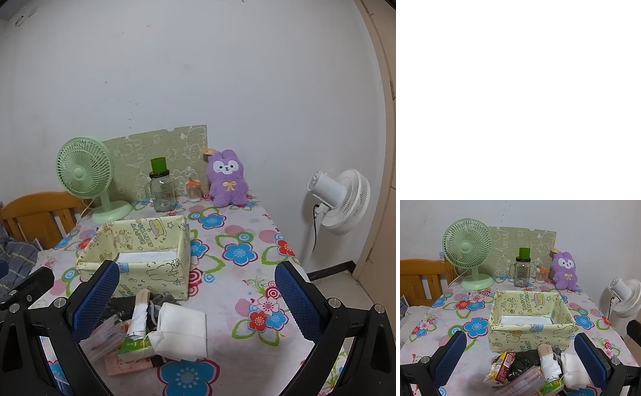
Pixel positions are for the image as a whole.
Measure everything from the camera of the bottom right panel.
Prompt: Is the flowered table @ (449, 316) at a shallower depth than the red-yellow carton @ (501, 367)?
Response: No

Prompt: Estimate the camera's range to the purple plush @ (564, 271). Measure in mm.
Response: 641mm

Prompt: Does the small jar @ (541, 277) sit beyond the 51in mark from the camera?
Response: No

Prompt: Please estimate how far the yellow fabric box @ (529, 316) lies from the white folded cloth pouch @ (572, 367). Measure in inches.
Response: 9.0in

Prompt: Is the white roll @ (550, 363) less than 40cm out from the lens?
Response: Yes

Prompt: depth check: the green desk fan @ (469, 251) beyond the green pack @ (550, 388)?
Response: Yes

